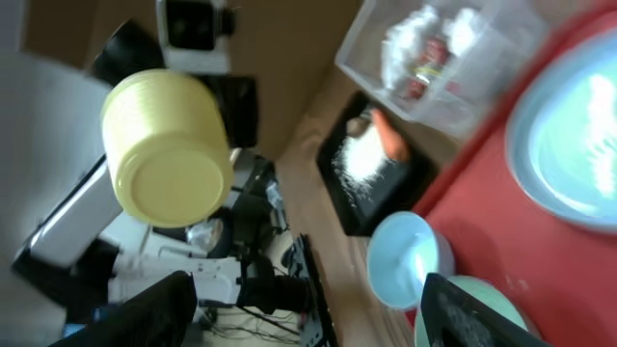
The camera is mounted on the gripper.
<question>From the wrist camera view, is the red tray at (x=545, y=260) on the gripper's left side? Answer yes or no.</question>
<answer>no</answer>
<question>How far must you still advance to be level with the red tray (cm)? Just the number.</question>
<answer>16.2</answer>
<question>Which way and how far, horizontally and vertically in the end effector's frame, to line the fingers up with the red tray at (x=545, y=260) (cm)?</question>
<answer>right by 22.6 and down by 12.6</answer>
